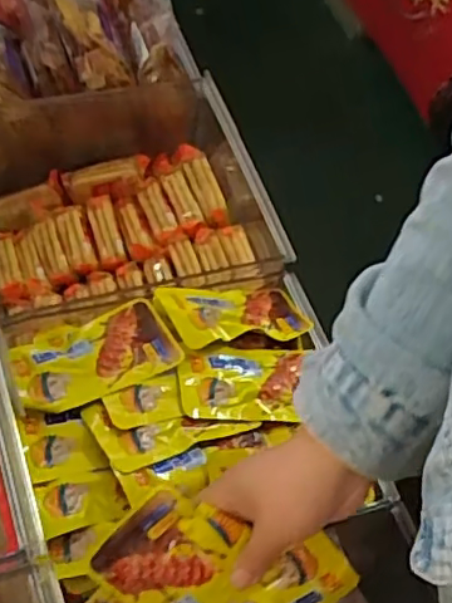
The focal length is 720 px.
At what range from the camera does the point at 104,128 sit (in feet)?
2.796

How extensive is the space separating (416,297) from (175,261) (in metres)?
0.410

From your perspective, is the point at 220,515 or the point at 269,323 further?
the point at 269,323

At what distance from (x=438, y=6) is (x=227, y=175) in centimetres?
103.6

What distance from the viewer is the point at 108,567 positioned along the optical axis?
1.462ft

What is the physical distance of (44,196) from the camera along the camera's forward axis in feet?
2.752

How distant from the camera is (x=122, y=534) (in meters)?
0.450

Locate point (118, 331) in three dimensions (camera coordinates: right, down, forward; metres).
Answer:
(-0.090, 0.026, 0.619)

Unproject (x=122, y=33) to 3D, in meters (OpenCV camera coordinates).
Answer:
(-0.122, -0.317, 0.912)

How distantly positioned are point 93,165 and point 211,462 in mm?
426

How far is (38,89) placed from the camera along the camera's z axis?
0.834m

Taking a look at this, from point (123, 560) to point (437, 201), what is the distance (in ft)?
0.966

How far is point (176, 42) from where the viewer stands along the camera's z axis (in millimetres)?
825

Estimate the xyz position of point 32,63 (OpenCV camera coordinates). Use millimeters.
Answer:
(-208, -253, 825)

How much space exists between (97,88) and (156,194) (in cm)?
13.1

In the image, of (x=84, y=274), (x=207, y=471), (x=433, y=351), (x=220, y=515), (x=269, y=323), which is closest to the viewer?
(x=433, y=351)

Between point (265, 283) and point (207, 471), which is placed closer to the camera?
point (207, 471)

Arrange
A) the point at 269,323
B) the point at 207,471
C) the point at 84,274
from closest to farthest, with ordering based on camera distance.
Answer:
1. the point at 207,471
2. the point at 269,323
3. the point at 84,274

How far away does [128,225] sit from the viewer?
84.4 centimetres

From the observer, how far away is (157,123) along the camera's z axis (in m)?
0.863

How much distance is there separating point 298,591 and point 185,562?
0.082 metres

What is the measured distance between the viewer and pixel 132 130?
866mm
